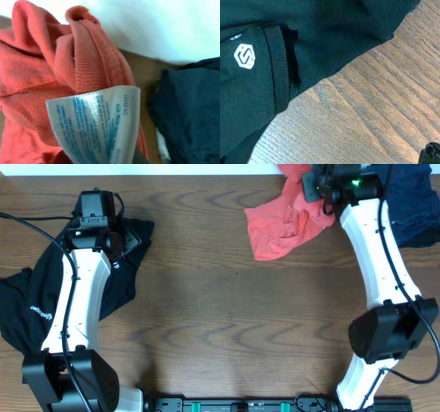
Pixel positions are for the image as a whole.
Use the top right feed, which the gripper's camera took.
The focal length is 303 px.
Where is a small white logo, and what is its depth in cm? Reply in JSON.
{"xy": [243, 57], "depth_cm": 23.1}
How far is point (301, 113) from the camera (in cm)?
26.8
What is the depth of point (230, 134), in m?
0.23
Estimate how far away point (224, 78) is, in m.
0.23
